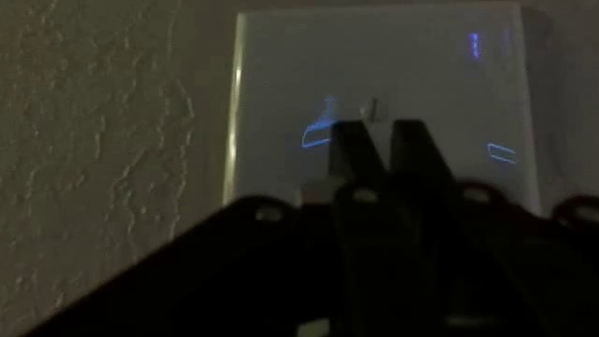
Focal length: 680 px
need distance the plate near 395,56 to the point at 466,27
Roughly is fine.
0.02 metres
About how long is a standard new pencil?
About 19 cm (7.5 inches)
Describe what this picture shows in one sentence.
In dim light, a dark gripper reaches toward a pale, flat, squarish panel with a few glowing blue marks on it, against a textured wall.
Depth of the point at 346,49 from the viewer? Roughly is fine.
0.20 metres
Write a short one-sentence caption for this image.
A dark gripper points at a pale panel on a textured wall in low light.
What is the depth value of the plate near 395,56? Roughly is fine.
0.19 metres
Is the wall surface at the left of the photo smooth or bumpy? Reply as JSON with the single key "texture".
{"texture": "bumpy"}
